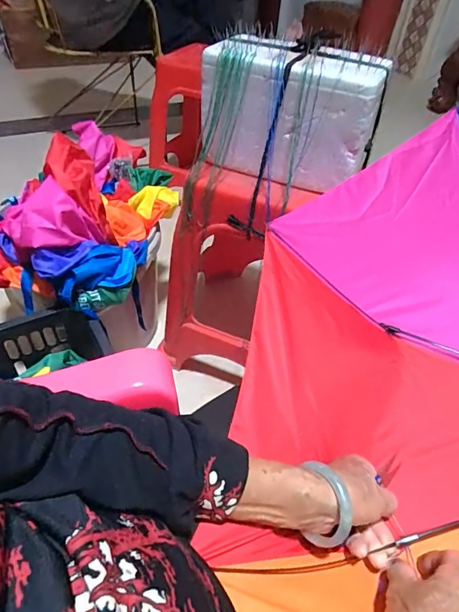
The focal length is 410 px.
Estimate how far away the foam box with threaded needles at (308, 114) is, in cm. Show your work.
Endpoints: (201, 92), (374, 127)
Real size ≈ 29.7 cm
Apparent size = √((374 − 201)² + (127 − 92)²) = 177 px
Distance from the camera = focal length × real size / apparent size = 410 × 29.7 / 177 = 68.8 cm
